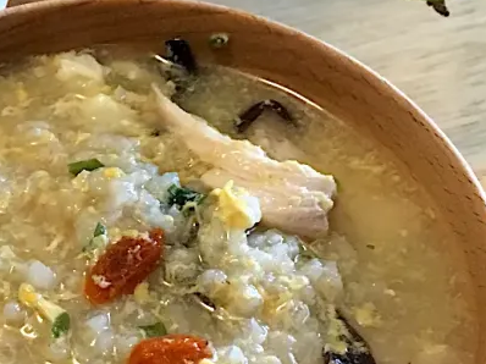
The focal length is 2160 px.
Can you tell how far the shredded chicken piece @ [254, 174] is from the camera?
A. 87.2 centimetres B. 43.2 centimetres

B

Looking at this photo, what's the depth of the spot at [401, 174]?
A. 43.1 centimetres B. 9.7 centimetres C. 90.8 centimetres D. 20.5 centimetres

A

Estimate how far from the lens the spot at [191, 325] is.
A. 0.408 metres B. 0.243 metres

A

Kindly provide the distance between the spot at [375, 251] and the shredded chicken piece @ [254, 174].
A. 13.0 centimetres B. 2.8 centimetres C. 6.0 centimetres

B

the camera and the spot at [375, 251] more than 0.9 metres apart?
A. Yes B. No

B

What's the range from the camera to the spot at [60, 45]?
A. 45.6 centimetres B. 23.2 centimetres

A

